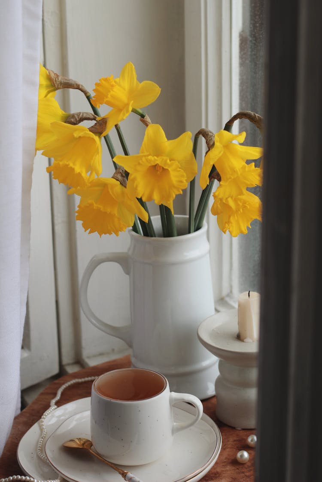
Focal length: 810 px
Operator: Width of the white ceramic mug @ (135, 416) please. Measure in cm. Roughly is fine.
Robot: Close to 10 centimeters.
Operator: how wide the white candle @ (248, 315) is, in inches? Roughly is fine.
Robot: 1 inch
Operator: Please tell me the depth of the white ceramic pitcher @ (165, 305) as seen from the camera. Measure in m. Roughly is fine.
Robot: The white ceramic pitcher @ (165, 305) sits about 0.95 meters away.
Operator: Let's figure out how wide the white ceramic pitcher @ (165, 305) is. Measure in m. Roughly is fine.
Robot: My estimate is 0.15 meters.
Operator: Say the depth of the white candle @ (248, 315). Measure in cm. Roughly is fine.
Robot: I'd estimate 92 centimeters.
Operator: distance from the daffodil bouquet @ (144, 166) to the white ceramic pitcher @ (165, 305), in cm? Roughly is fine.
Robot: 18 centimeters or so.
